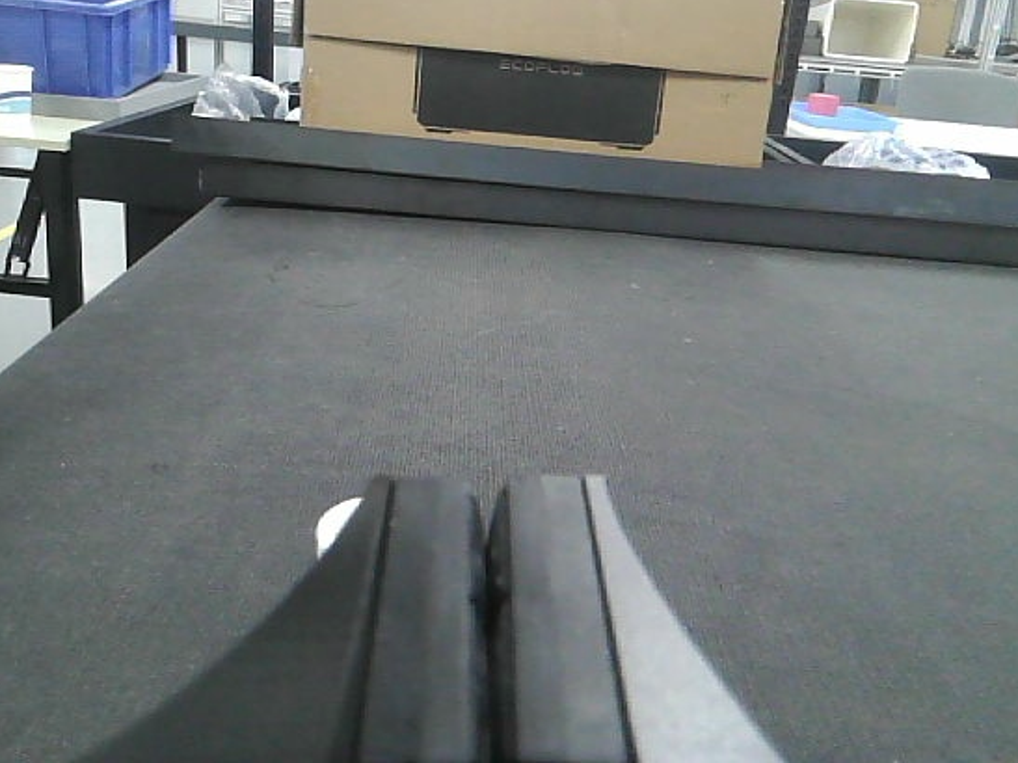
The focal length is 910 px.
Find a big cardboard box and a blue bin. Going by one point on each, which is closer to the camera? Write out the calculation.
Big cardboard box: pixel (538, 26), depth ≈ 88.4 cm
Blue bin: pixel (54, 26), depth ≈ 144.0 cm
Depths: 88.4 < 144.0
Closer to the camera: big cardboard box
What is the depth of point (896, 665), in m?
0.341
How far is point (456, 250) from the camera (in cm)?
81.7
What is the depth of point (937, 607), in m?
0.378
